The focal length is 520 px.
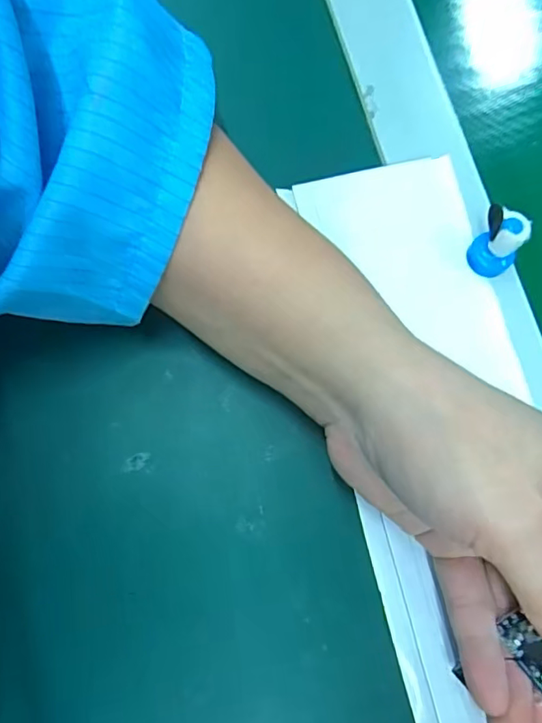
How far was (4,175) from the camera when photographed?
165mm

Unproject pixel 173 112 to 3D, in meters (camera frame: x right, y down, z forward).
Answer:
(-0.031, -0.078, 0.179)

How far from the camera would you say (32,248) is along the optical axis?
171 millimetres

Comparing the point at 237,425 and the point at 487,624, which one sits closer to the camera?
the point at 487,624

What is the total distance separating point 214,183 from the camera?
0.605 feet

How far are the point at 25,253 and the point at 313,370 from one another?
10.0cm

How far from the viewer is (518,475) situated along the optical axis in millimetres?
140

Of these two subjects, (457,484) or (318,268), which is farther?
(318,268)

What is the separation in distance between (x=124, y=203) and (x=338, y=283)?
73 mm

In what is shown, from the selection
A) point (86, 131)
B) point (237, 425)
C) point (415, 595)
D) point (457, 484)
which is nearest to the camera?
point (457, 484)

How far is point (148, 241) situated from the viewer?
0.181 m

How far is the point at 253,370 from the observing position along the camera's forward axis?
7.86 inches

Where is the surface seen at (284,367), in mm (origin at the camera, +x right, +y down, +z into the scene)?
(4, 3, 180)

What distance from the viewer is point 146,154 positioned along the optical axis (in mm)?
173

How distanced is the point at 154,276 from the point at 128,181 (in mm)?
31

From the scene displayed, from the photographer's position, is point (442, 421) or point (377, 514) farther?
point (377, 514)

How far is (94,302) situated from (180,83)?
0.254ft

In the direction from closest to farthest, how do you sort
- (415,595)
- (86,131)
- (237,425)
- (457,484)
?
(457,484), (86,131), (415,595), (237,425)

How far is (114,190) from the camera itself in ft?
0.562

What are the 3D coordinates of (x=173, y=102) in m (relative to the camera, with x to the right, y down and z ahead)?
(-0.031, -0.081, 0.180)

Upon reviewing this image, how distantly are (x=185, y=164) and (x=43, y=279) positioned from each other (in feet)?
0.198

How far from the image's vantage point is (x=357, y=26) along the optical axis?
282 millimetres
